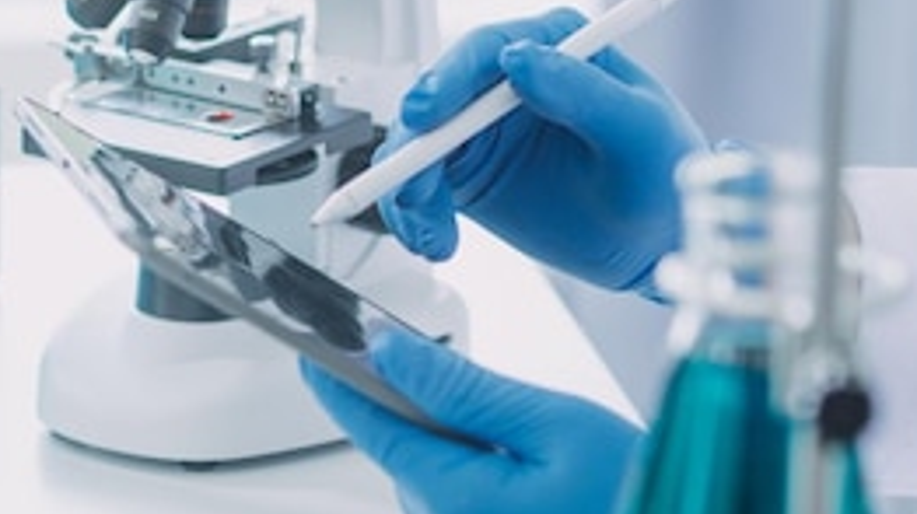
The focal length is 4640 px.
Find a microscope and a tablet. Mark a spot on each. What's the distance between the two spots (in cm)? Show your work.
Microscope: pixel (257, 61), depth ≈ 191.4 cm
Tablet: pixel (229, 263), depth ≈ 176.8 cm
Gap across the image ≈ 8.4 cm
Depth gap = 191.4 - 176.8 = 14.6 cm
Distance = sqrt(gap across the image^2 + depth gap^2) = sqrt(8.4^2 + 14.6^2) = 16.8 cm
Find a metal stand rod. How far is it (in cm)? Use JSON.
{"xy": [831, 379], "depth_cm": 120.5}
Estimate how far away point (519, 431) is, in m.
1.629
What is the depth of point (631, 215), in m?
1.962
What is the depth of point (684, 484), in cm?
123.2
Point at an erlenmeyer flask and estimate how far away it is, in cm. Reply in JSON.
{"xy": [733, 501], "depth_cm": 122.7}
